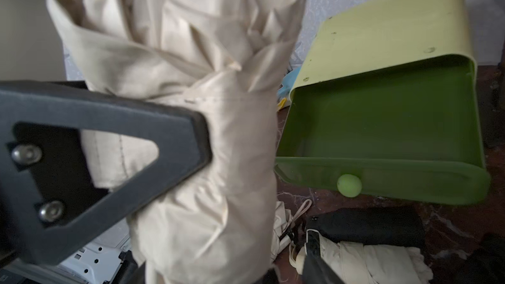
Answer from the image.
1. If the black umbrella seen at (369, 225) slid into the cream umbrella seen at (240, 133), which way would the cream umbrella seen at (240, 133) get knocked from the camera's view, left or right?
[1] right
[2] left
[2]
2. Sliding the black umbrella seen at (369, 225) away from the cream umbrella seen at (240, 133)? Push it right or left, as the camera sees it?
[1] right
[2] left
[1]
3. Switching sharp focus from the black umbrella seen at (369, 225) to the cream umbrella seen at (240, 133), should the focus distance move nearer or farther?
[1] nearer
[2] farther
[1]
4. In a depth map coloured red for near and blue for far, would the black umbrella seen at (369, 225) be redder than the cream umbrella seen at (240, 133)?
[1] no
[2] yes
[1]
